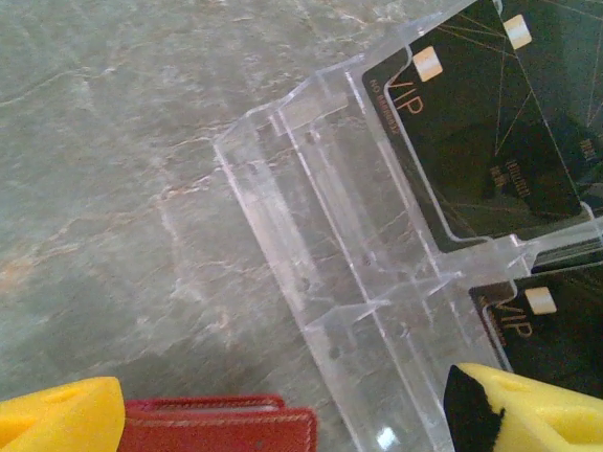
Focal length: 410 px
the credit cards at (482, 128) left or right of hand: right
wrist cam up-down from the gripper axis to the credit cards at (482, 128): up by 1.6 inches
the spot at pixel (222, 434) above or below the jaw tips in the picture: below
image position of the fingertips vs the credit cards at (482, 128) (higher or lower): lower
